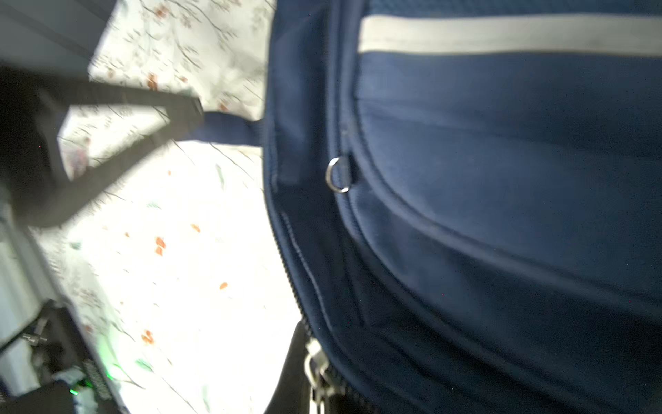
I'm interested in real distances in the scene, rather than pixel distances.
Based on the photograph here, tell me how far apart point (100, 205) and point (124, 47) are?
175mm

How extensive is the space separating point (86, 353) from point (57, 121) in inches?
10.00

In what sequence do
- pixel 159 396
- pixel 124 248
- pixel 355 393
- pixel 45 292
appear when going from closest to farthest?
pixel 355 393 < pixel 159 396 < pixel 124 248 < pixel 45 292

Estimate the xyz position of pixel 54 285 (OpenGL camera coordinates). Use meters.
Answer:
(-0.314, -0.093, -0.273)

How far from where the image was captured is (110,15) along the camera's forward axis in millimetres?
309

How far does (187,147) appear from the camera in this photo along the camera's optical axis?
0.22 meters

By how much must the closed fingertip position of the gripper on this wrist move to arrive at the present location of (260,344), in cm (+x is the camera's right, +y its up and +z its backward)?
(-4.2, -4.6, -7.4)

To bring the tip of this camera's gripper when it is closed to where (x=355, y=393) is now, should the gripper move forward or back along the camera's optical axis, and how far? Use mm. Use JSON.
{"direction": "back", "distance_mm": 31}

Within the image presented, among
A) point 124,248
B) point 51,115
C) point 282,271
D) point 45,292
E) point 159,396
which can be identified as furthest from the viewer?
point 45,292

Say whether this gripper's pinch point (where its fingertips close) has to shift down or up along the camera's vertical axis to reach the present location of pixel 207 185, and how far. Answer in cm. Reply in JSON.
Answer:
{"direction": "up", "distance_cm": 6.4}

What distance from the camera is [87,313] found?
24.5cm

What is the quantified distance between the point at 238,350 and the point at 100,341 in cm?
17.2

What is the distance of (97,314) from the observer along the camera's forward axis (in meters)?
0.24

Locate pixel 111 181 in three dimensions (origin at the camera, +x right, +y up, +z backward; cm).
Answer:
(-8.6, 0.7, -9.5)

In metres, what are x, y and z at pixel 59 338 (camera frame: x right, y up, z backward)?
(-0.274, -0.135, -0.243)

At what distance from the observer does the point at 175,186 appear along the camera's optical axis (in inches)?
8.54

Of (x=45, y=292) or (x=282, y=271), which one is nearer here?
(x=282, y=271)

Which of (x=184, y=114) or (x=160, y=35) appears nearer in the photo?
(x=184, y=114)

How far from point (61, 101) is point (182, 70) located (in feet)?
0.52

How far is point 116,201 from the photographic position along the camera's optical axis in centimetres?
24.7

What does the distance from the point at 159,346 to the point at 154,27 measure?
0.30 metres

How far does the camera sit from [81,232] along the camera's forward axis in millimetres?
264

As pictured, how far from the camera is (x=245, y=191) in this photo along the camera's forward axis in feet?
0.61

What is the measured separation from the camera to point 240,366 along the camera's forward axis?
0.565 ft

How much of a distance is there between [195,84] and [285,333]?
22.1 cm

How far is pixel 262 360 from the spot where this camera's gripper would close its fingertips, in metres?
0.10

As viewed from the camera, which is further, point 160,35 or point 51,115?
point 160,35
